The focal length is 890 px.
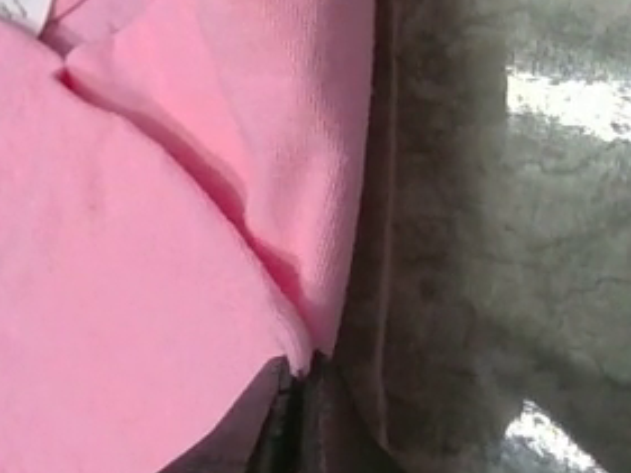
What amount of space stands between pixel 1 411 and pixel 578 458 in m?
0.194

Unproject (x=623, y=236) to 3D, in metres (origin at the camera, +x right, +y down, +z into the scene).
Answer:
(0.048, 0.000, 0.137)

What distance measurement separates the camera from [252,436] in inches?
4.16

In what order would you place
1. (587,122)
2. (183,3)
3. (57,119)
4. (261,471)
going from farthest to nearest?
(57,119) → (183,3) → (587,122) → (261,471)

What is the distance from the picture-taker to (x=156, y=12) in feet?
0.676

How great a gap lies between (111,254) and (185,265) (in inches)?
1.22

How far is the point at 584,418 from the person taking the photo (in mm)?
143

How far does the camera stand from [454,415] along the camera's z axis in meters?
0.162

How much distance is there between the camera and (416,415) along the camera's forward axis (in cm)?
16.9

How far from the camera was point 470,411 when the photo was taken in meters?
0.159

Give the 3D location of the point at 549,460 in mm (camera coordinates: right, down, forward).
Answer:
(40, 38, 149)

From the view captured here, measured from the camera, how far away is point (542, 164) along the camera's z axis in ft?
0.478

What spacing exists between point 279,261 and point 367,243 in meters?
0.018

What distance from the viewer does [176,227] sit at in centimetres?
19.9

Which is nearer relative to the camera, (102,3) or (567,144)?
(567,144)

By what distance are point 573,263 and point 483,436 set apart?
0.121 ft

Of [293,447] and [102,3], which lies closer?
[293,447]

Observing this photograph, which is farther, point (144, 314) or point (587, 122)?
point (144, 314)

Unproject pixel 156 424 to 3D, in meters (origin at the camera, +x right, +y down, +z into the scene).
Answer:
(-0.039, 0.046, 0.214)

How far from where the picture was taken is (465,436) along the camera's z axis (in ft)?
0.527

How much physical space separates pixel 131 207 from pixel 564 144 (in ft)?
0.356

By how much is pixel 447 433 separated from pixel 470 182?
0.047 meters

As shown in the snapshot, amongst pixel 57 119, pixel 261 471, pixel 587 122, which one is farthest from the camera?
pixel 57 119
